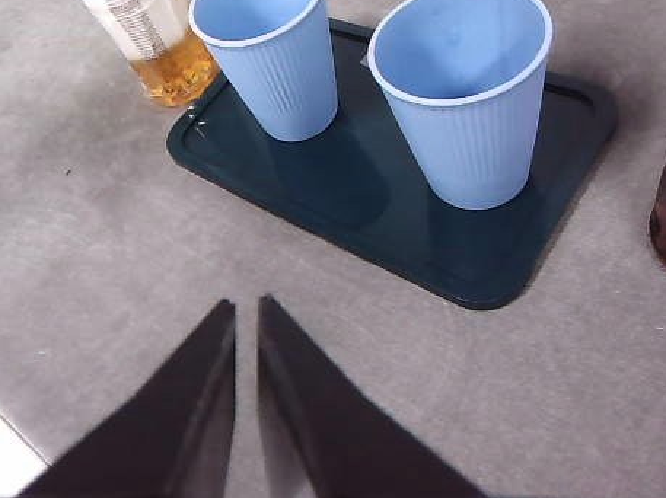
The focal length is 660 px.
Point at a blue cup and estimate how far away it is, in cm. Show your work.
Pixel: (258, 18)
Opposite edges: (211, 53), (330, 39)
Apparent span = sqrt((330 - 211)^2 + (53 - 39)^2) = 120 px
True span ≈ 7.3 cm
Depth = focal length * true span / apparent span = 660 * 7.3 / 120 = 40.1 cm
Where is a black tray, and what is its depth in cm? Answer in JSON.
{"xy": [350, 185], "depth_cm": 41.4}
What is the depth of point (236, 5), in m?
0.42
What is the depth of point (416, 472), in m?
0.07
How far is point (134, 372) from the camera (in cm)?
39.2
